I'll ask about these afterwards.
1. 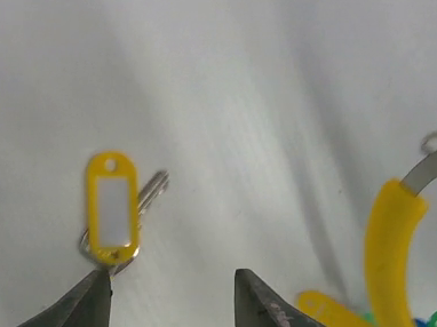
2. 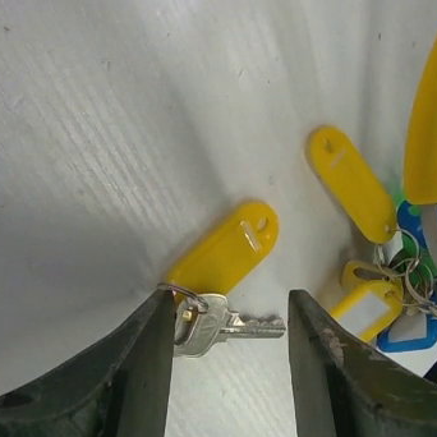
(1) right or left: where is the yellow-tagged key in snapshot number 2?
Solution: Right.
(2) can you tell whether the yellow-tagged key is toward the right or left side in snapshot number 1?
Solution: Left.
